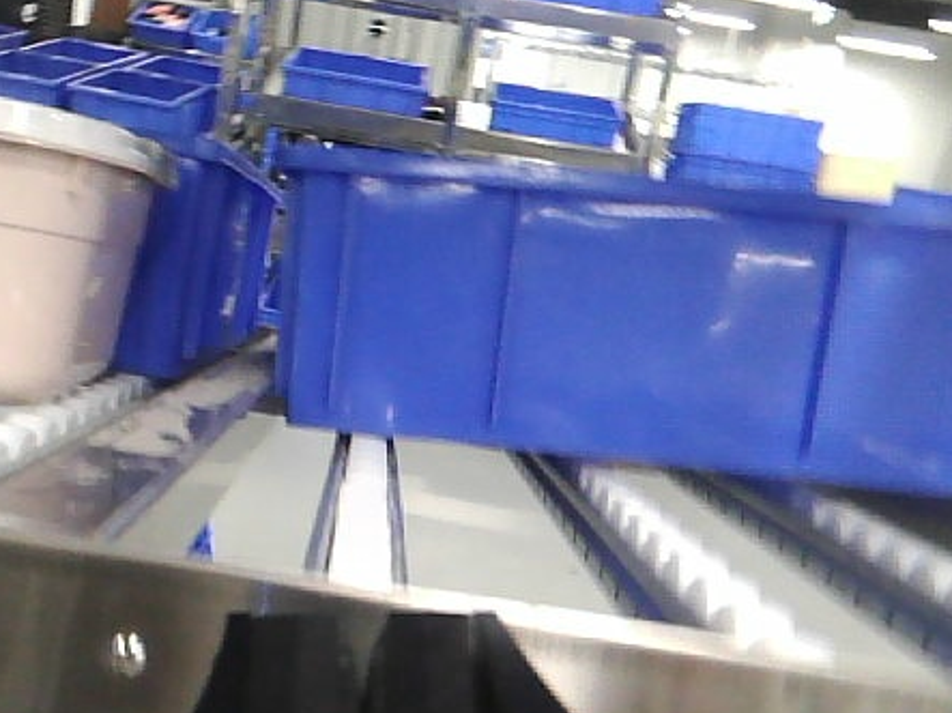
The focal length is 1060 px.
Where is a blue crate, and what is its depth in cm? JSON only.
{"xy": [654, 314], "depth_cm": 61.5}
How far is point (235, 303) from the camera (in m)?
0.904
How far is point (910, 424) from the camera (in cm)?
62.0
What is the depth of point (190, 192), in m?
0.687
